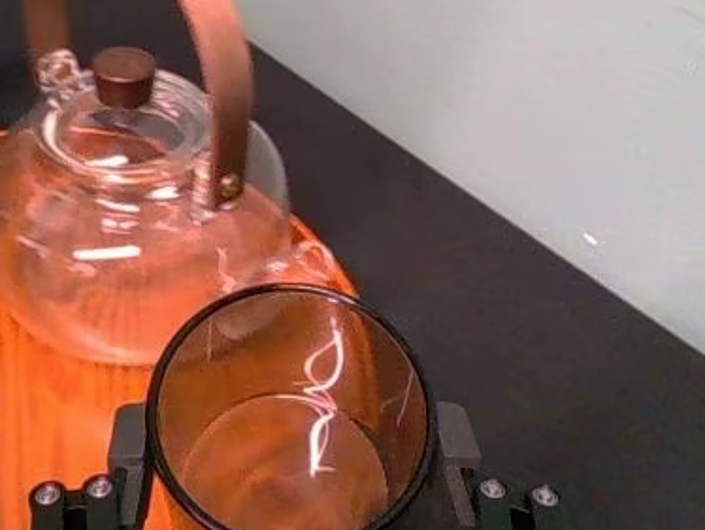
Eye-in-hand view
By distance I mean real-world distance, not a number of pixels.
<question>What is the distance between point (x=97, y=398) and point (x=349, y=410), measured point to point? A rough figure will do. Write numbers in words.</question>
<answer>Fifteen centimetres.</answer>
<question>Is it point (x=97, y=398) or point (x=200, y=80) that's closer to the camera?</question>
<answer>Point (x=97, y=398).</answer>
<question>So is point (x=323, y=502) further from the camera than 9 centimetres, would you say?</question>
<answer>Yep.</answer>
